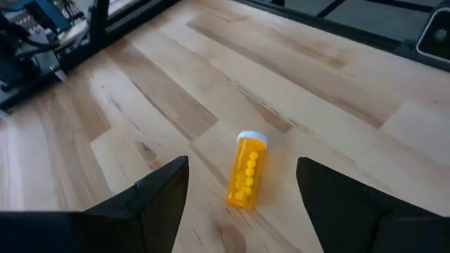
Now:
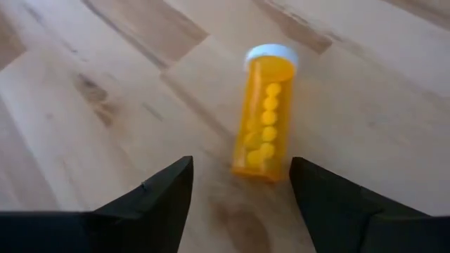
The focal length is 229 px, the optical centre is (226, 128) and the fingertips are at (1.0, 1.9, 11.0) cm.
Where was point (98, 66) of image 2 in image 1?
[152, 138]
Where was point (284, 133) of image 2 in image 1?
[257, 182]
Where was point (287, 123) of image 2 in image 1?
[259, 176]
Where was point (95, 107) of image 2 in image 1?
[149, 163]
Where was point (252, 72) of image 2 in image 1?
[240, 145]
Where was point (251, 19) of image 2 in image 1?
[245, 111]
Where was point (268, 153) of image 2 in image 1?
[247, 193]
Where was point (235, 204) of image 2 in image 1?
[226, 223]
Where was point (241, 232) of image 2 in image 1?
[229, 240]
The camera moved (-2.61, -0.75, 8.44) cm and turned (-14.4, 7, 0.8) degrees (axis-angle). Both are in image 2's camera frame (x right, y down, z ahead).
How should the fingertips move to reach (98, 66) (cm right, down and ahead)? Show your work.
In image 1: (152, 138)
Lens distortion: small, but the shift is too small to rely on once the turn is undone
Estimated depth ≈ 15.6 cm
Right of the camera = (x − centre x) × depth / focal length = (98 − 226) × 15.6 / 229 = -8.7 cm
Down from the camera = (y − centre y) × depth / focal length = (66 − 128) × 15.6 / 229 = -4.2 cm
Offset = (right, down, depth) − fingertips = (-8.7, -4.2, 15.6) − (1.0, 1.9, 11.0) = (-9.7, -6.1, 4.6) cm
Between the fingers? no
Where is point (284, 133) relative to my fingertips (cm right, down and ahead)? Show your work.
In image 1: (257, 182)
Lens distortion: small
With the camera's turn undone = (257, 182) rotated by (14.4, -7, -0.8) degrees = (229, 123)
Parallax in x = 229 − 284 = -55 px
Pixels from centre = 229 − 226 = 3 px
Depth = (focal length × move right − pixels from centre × move ahead) / parallax = (229 × (-2.61) − 3 × 8.44) / (-55) = (-597.69 − 25.32) / (-55) = -623.01 / (-55) = 11.3 cm
Right of the camera = (x − centre x) × depth / focal length = (284 − 226) × 11.3 / 229 = 2.9 cm
Down from the camera = (y − centre y) × depth / focal length = (133 − 128) × 11.3 / 229 = 0.2 cm
Offset = (right, down, depth) − fingertips = (2.9, 0.2, 11.3) − (1.0, 1.9, 11.0) = (1.9, -1.7, 0.3) cm
Between the fingers? maybe
